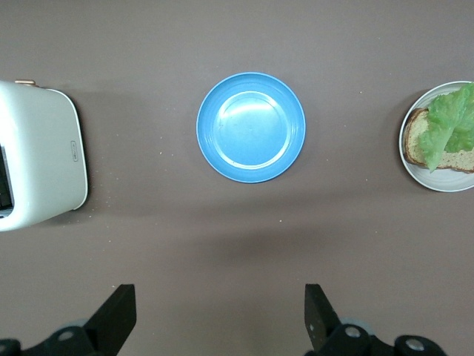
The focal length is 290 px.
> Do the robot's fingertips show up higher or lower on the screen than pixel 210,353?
In the picture, the robot's fingertips appear higher than pixel 210,353.
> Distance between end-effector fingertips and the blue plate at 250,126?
Something like 412mm.
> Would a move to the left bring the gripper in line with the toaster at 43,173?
yes
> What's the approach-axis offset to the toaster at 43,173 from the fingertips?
It's 281mm.
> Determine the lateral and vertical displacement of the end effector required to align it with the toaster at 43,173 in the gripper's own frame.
It's 294mm left and 49mm up in the gripper's frame.
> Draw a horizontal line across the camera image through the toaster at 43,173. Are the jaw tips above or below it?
In the camera image, the jaw tips are below the toaster at 43,173.
